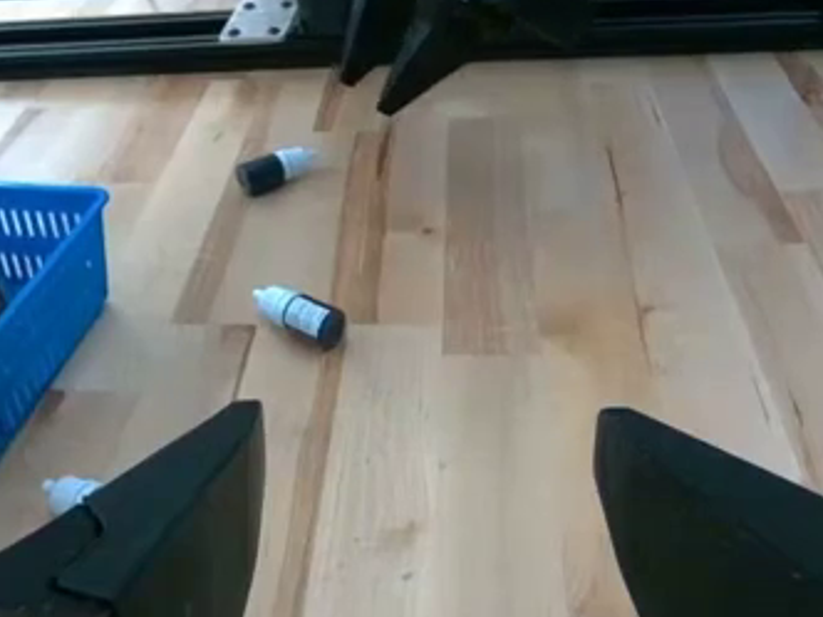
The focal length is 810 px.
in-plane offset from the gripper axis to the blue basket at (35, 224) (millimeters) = 169 to the left, then 44 down
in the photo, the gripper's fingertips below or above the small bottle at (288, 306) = below
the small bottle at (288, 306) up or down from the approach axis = down
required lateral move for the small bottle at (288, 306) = left
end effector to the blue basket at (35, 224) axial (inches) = 11.2
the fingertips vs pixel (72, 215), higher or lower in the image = lower
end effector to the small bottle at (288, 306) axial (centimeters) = 24.5
